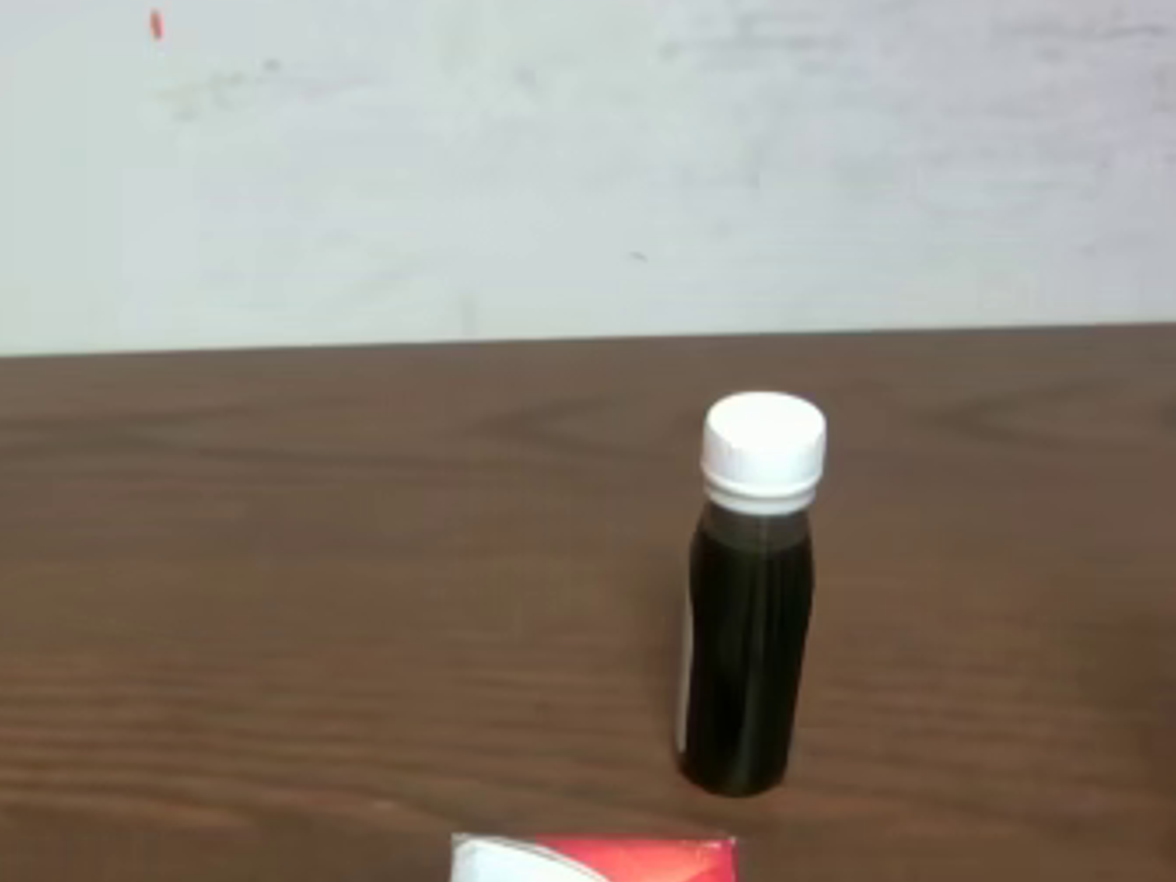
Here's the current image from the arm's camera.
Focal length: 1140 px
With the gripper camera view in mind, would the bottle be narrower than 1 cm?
No.
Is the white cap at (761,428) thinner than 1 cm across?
No.
